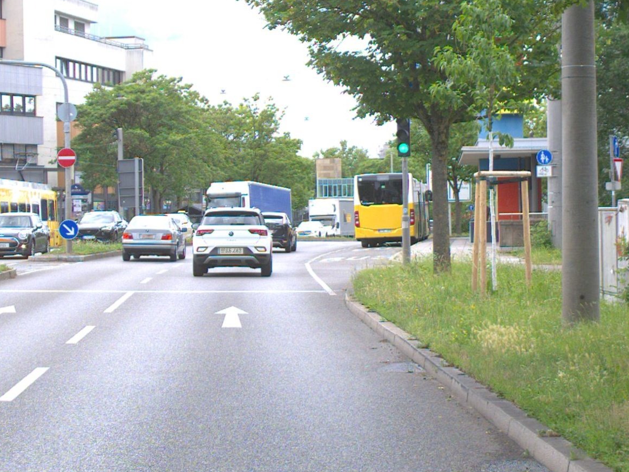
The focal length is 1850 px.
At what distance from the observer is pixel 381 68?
30.0 meters

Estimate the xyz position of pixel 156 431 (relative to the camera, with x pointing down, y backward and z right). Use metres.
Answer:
(1.29, -12.29, -1.05)

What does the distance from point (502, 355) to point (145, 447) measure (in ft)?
16.2

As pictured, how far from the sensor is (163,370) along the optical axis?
55.4ft

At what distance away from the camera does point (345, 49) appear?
29.9 metres

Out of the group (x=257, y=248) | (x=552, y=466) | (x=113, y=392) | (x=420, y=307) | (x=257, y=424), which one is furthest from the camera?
(x=257, y=248)

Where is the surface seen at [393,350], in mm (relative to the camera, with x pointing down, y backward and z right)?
(1174, -19219, 818)

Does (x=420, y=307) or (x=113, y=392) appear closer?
(x=113, y=392)

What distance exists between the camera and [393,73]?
1189 inches

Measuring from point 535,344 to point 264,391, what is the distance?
2.68m

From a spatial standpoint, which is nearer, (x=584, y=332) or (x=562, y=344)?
(x=562, y=344)

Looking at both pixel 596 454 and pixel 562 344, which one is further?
pixel 562 344

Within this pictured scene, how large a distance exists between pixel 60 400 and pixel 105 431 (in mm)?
2182

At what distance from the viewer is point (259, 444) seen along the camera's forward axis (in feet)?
38.3

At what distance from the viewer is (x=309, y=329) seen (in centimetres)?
2250

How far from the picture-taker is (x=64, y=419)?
12.9m

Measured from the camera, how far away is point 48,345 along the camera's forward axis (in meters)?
19.6

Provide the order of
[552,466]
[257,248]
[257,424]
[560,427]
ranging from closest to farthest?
1. [552,466]
2. [560,427]
3. [257,424]
4. [257,248]

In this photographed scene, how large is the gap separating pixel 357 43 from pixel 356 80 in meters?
0.60

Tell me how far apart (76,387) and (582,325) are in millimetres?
5600

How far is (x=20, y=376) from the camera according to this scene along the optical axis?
16.3m

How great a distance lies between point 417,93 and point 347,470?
20.2 meters

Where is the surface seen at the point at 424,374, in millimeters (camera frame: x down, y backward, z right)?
(1222, -16518, 976)
